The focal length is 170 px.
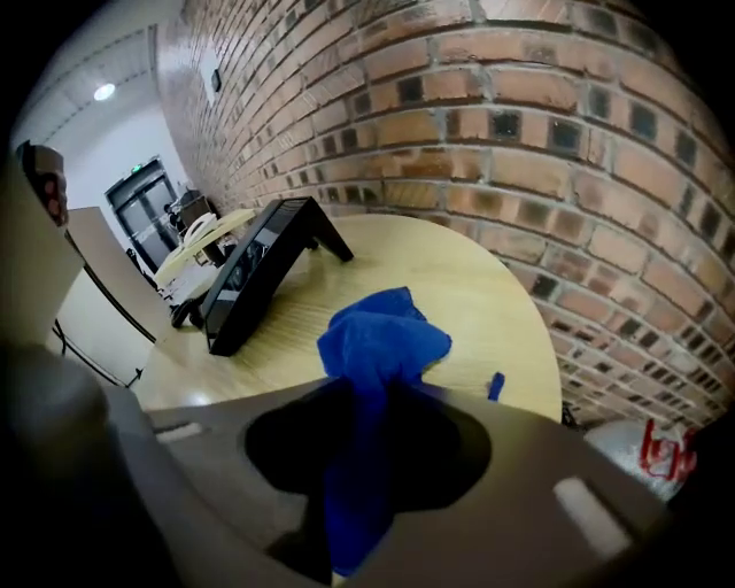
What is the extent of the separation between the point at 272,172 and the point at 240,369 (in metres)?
0.703

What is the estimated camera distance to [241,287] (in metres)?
0.154

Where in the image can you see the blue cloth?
(385, 339)

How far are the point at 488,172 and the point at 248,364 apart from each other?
0.406 meters

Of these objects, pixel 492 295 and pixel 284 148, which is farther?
pixel 284 148

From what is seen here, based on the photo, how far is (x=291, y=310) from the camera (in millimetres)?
197

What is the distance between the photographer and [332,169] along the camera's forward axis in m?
0.378

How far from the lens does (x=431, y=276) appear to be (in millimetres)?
195

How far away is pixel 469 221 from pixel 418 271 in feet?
0.568

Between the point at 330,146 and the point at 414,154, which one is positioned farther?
the point at 330,146

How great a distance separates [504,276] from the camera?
17.1 centimetres

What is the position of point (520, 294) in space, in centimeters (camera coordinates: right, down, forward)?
(16.0, 0.2, 14.9)

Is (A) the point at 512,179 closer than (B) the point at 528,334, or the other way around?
(B) the point at 528,334

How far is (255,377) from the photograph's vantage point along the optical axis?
0.139 meters

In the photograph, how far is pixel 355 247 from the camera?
0.918ft

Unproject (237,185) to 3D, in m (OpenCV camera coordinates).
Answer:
(-0.835, -0.682, 0.836)

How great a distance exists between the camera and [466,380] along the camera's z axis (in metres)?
0.109

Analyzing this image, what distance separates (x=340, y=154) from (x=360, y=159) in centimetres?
5.8
